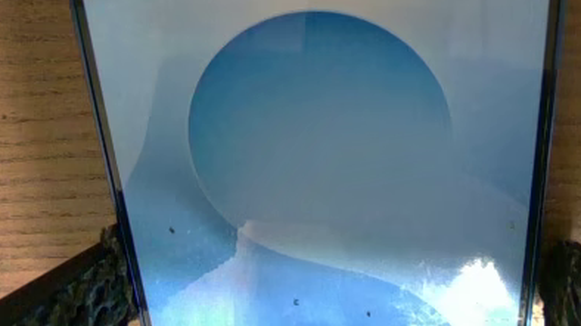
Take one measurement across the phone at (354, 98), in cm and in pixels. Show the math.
Physical span ~ 8.0 cm
Edge pixels: (93, 98), (552, 98)
Span in pixels = 552 - 93 = 459 px
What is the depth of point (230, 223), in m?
0.09
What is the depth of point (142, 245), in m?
0.09
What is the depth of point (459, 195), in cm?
8.4
